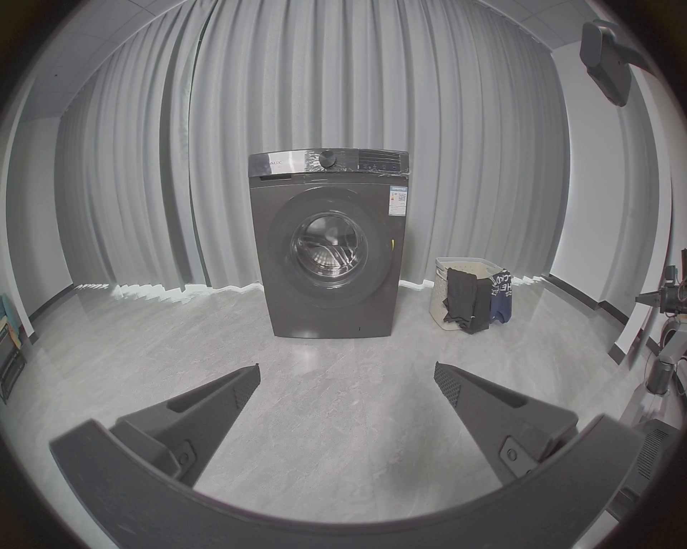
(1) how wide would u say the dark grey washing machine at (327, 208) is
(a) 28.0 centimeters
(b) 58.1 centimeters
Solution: (b)
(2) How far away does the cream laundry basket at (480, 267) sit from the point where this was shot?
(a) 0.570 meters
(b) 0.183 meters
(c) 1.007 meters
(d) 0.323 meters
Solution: (c)
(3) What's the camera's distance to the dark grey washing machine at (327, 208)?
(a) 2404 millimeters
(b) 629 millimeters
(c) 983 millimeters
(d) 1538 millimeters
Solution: (b)
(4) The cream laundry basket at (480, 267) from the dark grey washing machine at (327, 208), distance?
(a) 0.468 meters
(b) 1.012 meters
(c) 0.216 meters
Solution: (b)
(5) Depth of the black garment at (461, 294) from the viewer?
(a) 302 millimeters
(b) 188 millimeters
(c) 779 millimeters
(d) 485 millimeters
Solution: (c)
